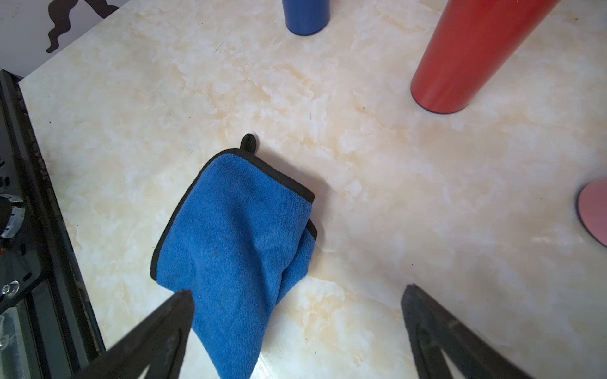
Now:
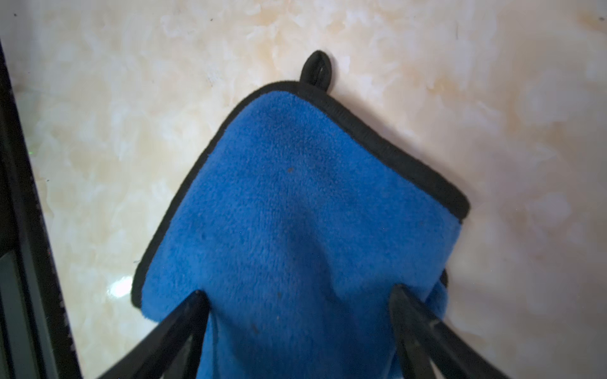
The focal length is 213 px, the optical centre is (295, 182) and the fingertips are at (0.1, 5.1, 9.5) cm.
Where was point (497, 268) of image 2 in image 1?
[337, 218]
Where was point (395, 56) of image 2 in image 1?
[285, 129]
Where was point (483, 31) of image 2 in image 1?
[322, 115]
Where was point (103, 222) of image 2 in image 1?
[121, 243]
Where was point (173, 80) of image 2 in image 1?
[167, 152]
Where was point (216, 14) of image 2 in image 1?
[192, 114]
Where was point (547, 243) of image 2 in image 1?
[355, 203]
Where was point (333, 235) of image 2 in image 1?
[253, 215]
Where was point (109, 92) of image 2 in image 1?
[124, 163]
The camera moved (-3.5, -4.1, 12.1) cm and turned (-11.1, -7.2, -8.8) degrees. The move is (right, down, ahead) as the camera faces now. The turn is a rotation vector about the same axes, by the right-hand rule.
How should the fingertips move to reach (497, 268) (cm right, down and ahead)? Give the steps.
Same point in image 1: (337, 218)
Lens distortion: small
Corrected for the turn = (337, 218) rotated by (11.1, 7.2, 8.8) degrees = (362, 185)
Parallax in x = 362 - 497 = -135 px
Pixels from centre = 362 - 295 = 67 px
Depth = (focal length · move right - pixels from centre · move ahead) / parallax = (213 · (-3.5) - 67 · 12.1) / (-135) = (-745.5 - 810.7) / (-135) = -1556.2 / (-135) = 11.5 cm
Right of the camera ≈ 10.9 cm
Down from the camera ≈ 4.4 cm
From the fingertips = (right, down, depth) - fingertips = (10.9, 4.4, 11.5) - (0.1, 5.1, 9.5) = (10.8, -0.7, 2.0) cm
Between the fingers? no
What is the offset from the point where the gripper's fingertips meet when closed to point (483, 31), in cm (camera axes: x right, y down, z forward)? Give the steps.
Same point in image 1: (322, 115)
Lens distortion: small
Corrected for the turn = (322, 115) rotated by (11.1, 7.2, 8.8) degrees = (368, 71)
Parallax in x = 368 - 483 = -115 px
Pixels from centre = 368 - 295 = 73 px
Depth = (focal length · move right - pixels from centre · move ahead) / parallax = (213 · (-3.5) - 73 · 12.1) / (-115) = (-745.5 - 883.3) / (-115) = -1628.8 / (-115) = 14.2 cm
Right of the camera ≈ 12.6 cm
Down from the camera ≈ -9.4 cm
From the fingertips = (right, down, depth) - fingertips = (12.6, -9.4, 14.2) - (0.1, 5.1, 9.5) = (12.5, -14.5, 4.7) cm
Between the fingers? no
